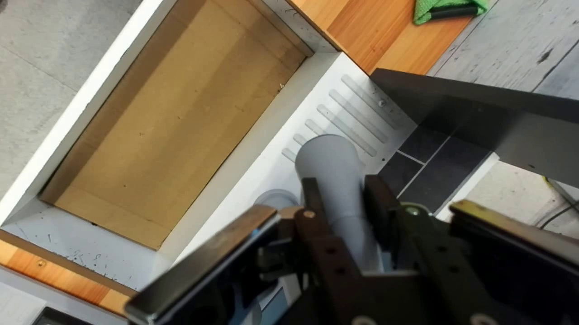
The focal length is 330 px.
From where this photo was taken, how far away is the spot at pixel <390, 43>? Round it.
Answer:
31 cm
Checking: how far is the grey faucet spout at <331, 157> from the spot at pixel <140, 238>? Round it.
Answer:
33 cm
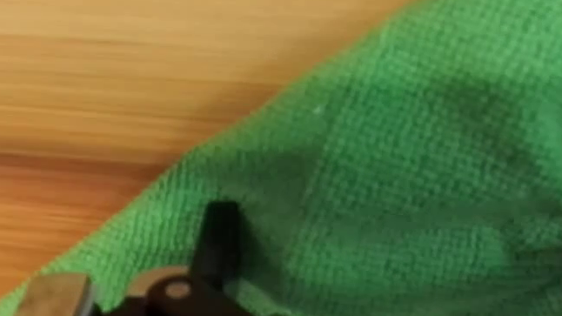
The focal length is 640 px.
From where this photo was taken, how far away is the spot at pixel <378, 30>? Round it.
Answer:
14 cm
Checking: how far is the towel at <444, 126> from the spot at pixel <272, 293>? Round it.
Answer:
6 cm
